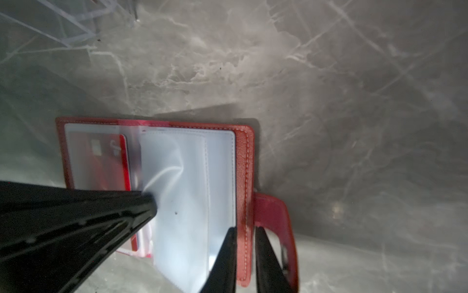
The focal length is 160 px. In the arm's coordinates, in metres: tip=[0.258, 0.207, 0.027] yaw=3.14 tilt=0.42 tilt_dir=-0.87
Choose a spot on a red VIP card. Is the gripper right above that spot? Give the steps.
Red VIP card: pixel (96, 151)
Going straight down, the gripper lands at: (247, 222)
Error right in the image ≈ -0.120 m
Error up in the image ≈ 0.039 m
Image right, in the arm's axes = (cos(yaw), sin(yaw)) = (cos(3.14), sin(3.14)) = (-1.000, 0.002)
Image up, in the arm's axes = (-sin(yaw), cos(yaw)) = (-0.002, -1.000)
Move = error right · image right + error up · image up = -0.120 · (-1.000, 0.002) + 0.039 · (-0.002, -1.000) = (0.120, -0.039) m
Target = tip + move = (0.258, 0.207) + (0.120, -0.039) = (0.378, 0.168) m
Length of the move = √(0.120² + (-0.039)²) = 0.126 m
Lined up (within 0.02 m)? 0.126 ≥ 0.02, so no
